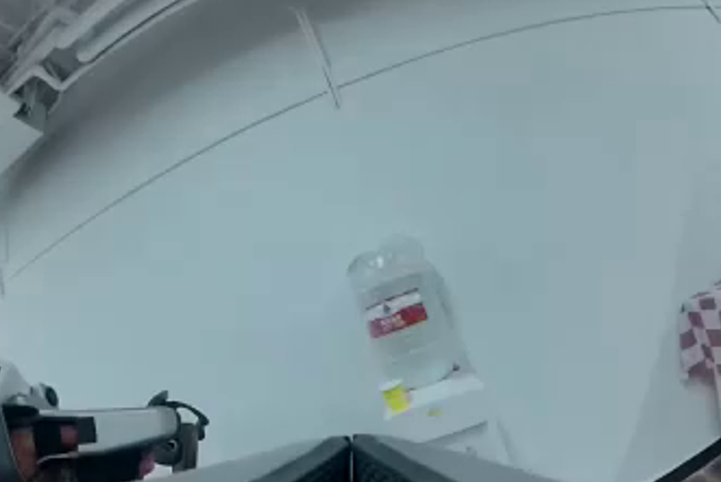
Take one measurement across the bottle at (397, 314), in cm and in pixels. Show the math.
True size: about 23.4 cm
Endpoints: (367, 325), (440, 301)
Size in the image = sqrt((440 - 367)^2 + (325 - 301)^2) = 77 px
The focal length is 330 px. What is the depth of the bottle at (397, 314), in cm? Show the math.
Depth = focal length * true size / size in the image = 330 * 23.4 / 77 = 100.3 cm
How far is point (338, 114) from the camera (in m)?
1.378
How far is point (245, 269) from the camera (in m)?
1.354
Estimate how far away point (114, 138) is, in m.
1.628
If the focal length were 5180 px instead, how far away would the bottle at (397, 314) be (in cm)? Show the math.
Depth = focal length * true size / size in the image = 5180 * 23.4 / 77 = 1574.2 cm
